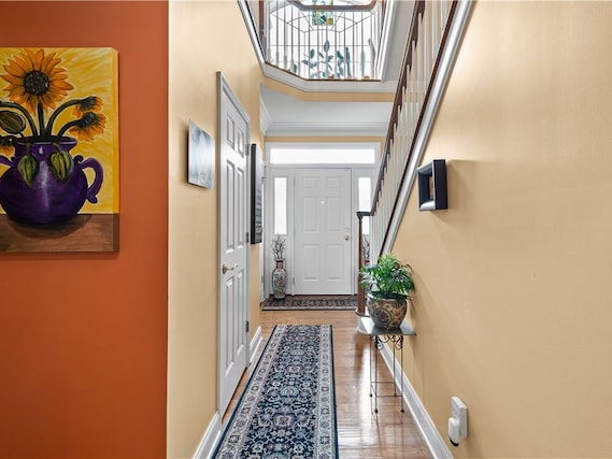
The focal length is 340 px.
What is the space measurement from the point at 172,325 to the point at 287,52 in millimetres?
3965

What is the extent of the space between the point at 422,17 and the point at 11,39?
1881mm

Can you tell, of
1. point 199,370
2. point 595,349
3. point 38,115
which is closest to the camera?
point 595,349

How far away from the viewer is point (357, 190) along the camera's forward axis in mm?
5047

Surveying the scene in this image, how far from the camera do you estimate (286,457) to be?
65.5 inches

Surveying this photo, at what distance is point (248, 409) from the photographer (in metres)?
2.08

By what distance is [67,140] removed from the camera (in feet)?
4.09

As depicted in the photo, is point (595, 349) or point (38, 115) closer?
point (595, 349)

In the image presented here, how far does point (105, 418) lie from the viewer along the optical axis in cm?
128

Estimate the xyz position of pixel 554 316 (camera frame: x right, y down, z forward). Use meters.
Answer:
(0.62, 0.22, 0.82)

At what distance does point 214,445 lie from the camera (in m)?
1.75

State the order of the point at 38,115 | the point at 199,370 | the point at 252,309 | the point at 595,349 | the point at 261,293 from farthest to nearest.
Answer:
the point at 261,293 > the point at 252,309 > the point at 199,370 > the point at 38,115 > the point at 595,349

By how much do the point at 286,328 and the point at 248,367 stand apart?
963 millimetres

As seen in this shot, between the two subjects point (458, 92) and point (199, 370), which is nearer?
point (458, 92)

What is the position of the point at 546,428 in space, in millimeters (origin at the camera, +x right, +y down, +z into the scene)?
(627, 518, 854)

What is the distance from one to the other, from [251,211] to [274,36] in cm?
268

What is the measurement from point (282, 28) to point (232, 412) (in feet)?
14.0

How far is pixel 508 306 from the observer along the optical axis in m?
1.03

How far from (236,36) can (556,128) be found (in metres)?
2.19

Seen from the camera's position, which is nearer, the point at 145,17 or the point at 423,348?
the point at 145,17

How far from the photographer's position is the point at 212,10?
1808 millimetres

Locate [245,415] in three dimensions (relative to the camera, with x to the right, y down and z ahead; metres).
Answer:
(-0.36, 1.11, 2.02)

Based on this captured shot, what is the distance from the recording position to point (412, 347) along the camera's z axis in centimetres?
200
